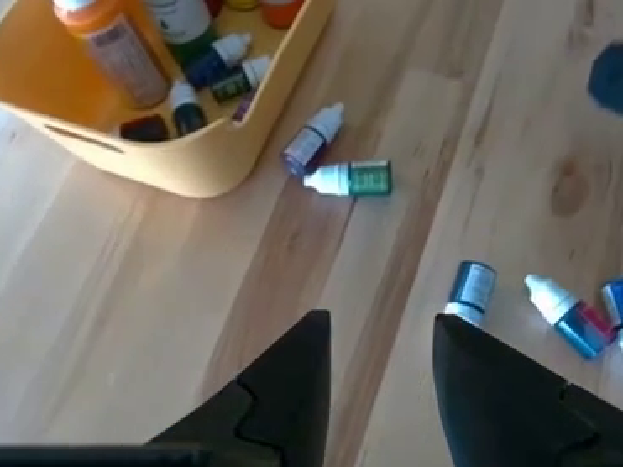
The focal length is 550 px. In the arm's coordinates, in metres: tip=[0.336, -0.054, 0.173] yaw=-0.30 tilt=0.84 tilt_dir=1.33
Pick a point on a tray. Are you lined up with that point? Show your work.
Tray: at (163, 99)
Where the gripper would land if lowered vertically: (387, 450)
Error right in the picture ≈ -0.135 m
Error up in the picture ≈ 0.213 m
Picture right, in the arm's axes = (cos(yaw), sin(yaw)) = (cos(-0.30), sin(-0.30)) = (0.955, -0.296)
Picture up, in the arm's axes = (-sin(yaw), cos(yaw)) = (0.296, 0.955)
Move = error right * picture right + error up * picture up = -0.135 * (0.955, -0.296) + 0.213 * (0.296, 0.955) = (-0.066, 0.243) m
New position = tip + move = (0.336, -0.054) + (-0.066, 0.243) = (0.270, 0.189) m
Length of the move = sqrt((-0.066)^2 + 0.243^2) = 0.252 m
Lined up (within 0.02 m)? 0.252 >= 0.02, so no
